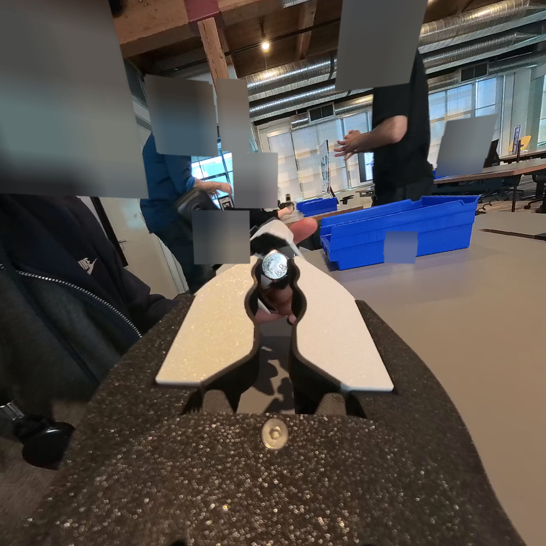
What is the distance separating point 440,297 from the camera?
1.062ft

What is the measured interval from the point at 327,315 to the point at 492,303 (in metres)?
0.322

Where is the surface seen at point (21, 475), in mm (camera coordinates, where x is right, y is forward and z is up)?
(-191, 174, -154)

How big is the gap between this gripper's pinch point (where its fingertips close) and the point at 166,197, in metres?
1.262

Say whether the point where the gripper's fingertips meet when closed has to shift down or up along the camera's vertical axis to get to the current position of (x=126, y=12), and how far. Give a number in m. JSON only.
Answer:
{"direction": "up", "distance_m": 2.625}

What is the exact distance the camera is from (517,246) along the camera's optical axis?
427 mm

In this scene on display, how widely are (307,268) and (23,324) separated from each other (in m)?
0.257

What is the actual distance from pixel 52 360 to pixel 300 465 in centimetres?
27.8

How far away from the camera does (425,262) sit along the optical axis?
0.453 meters

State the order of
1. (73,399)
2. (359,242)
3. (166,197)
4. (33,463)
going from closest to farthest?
(33,463) < (73,399) < (359,242) < (166,197)

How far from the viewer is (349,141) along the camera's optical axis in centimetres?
113.3

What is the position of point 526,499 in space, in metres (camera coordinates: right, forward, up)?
(0.135, 0.122, -0.121)

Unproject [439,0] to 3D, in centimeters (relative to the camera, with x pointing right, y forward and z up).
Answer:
(250.0, 344.0, 409.7)

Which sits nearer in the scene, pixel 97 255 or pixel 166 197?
pixel 97 255

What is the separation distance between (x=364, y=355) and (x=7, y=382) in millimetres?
272

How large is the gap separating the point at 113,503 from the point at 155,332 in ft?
0.145

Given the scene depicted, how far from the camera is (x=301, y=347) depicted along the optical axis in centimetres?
7.4

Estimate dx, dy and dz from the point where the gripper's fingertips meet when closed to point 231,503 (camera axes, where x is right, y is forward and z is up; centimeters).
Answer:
(-0.8, -10.4, -4.9)

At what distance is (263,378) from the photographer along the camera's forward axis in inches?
9.87

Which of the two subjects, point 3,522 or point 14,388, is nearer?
point 3,522

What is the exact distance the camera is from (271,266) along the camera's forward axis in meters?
0.130

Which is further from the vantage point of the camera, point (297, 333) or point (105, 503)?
point (297, 333)

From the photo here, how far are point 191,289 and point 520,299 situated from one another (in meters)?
1.617

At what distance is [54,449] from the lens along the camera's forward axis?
18.4cm

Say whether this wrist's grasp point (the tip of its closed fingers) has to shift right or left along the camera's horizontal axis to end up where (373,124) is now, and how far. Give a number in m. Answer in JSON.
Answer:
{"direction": "right", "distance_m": 0.467}

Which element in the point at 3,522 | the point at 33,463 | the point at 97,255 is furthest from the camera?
the point at 97,255

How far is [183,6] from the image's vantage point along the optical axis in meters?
2.286
